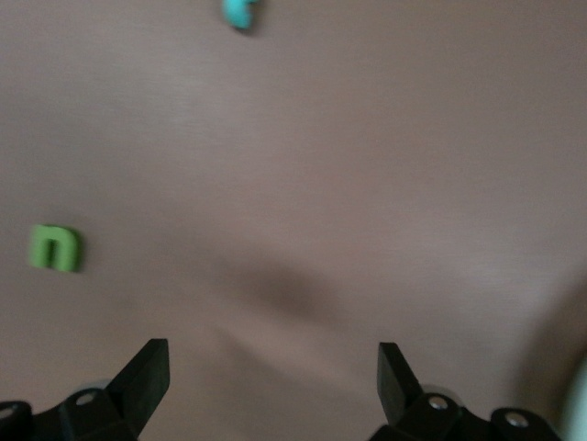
grip width for the green letter - 0.027 m
